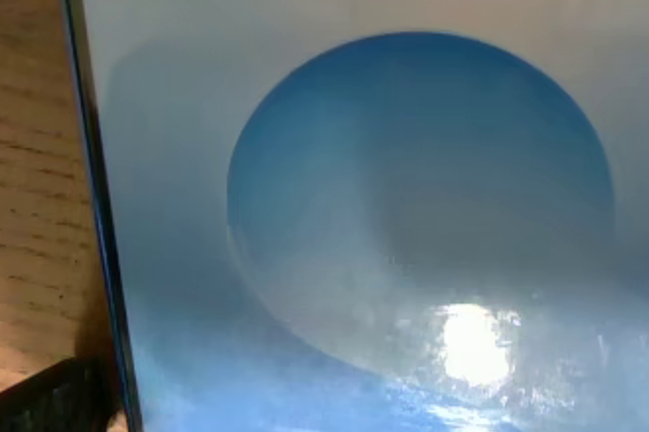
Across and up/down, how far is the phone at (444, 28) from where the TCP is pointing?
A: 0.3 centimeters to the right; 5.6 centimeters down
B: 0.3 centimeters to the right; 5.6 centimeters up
B
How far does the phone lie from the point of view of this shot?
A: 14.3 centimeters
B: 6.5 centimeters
B
